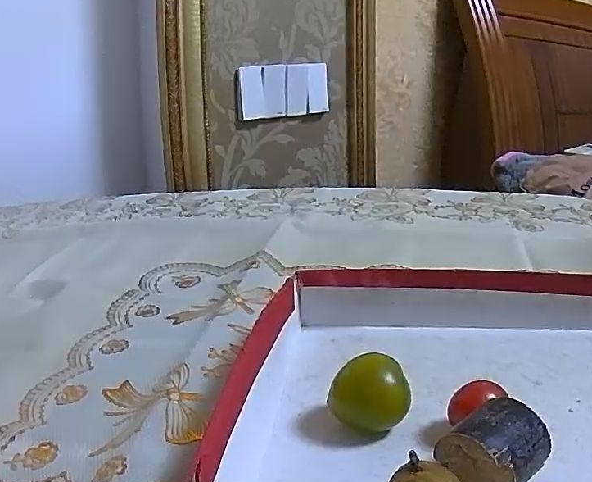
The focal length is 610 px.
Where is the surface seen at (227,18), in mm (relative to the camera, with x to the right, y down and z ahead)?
(-121, -367, 962)

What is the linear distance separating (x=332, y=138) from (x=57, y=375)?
86.8 cm

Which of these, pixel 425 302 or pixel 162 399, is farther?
pixel 425 302

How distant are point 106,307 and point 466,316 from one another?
24.3 cm

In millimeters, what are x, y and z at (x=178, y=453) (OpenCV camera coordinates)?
(-53, 89, 250)

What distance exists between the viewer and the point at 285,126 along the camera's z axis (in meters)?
1.07

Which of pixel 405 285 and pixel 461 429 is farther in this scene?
pixel 405 285

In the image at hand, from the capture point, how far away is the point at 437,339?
1.102ft

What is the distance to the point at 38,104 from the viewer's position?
2.983 ft

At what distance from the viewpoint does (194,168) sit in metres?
0.98

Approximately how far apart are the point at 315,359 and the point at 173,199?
42.7cm

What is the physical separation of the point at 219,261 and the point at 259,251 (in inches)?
1.39

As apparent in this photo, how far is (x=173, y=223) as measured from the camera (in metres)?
0.59

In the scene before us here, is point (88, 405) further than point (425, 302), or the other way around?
point (425, 302)

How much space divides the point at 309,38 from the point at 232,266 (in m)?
0.70

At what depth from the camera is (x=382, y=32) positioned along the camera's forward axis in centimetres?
119.1

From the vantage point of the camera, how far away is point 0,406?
301mm

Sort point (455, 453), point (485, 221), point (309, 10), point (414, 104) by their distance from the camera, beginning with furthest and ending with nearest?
1. point (414, 104)
2. point (309, 10)
3. point (485, 221)
4. point (455, 453)

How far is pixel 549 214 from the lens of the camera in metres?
0.59

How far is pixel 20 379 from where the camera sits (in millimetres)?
327

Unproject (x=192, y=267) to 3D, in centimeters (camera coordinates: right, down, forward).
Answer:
(-8.2, 1.9, 48.2)

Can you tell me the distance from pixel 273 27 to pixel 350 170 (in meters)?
0.32

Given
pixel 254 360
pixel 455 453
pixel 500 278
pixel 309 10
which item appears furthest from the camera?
pixel 309 10
